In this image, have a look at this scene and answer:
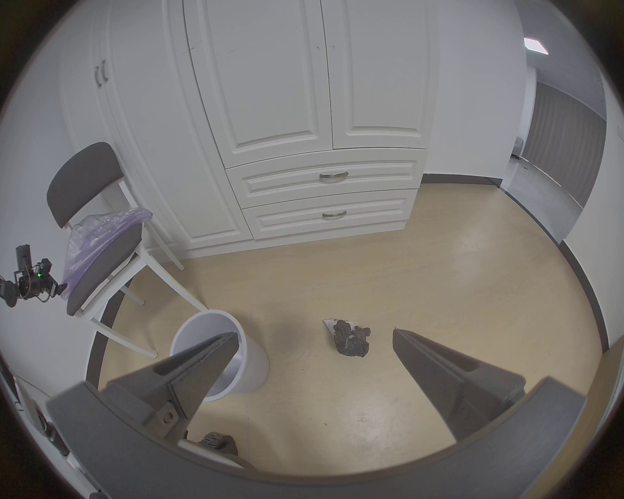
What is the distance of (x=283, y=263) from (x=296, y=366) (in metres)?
0.45

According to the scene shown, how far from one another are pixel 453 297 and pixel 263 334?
2.573 feet

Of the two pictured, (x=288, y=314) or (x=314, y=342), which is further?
(x=288, y=314)

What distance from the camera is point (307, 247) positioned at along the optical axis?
85.1 centimetres

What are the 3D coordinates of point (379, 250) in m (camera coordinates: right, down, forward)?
(0.329, 0.004, 0.785)

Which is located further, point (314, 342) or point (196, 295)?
point (196, 295)

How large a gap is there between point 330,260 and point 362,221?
0.794 ft

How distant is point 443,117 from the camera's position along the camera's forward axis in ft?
2.69

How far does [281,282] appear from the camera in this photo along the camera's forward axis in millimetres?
721

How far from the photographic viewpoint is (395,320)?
0.55 metres

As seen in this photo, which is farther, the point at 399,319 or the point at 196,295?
the point at 196,295

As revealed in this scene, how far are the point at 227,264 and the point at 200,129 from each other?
63.2cm

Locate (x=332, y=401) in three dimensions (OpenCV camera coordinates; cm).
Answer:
(6.2, 45.7, 40.1)

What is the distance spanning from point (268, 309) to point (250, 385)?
1.012 ft

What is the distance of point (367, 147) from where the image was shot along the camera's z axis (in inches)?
21.09

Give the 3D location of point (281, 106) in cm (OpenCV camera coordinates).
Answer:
(-9.4, -44.2, 41.9)

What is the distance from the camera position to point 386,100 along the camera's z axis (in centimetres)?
41.3

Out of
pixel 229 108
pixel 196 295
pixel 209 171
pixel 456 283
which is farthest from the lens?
pixel 196 295

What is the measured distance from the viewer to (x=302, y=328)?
57.5 centimetres

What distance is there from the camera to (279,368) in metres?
0.48

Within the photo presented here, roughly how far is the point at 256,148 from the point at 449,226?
3.608 ft

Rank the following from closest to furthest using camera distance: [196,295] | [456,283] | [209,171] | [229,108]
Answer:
[229,108] → [209,171] → [456,283] → [196,295]

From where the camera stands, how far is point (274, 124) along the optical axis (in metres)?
0.46
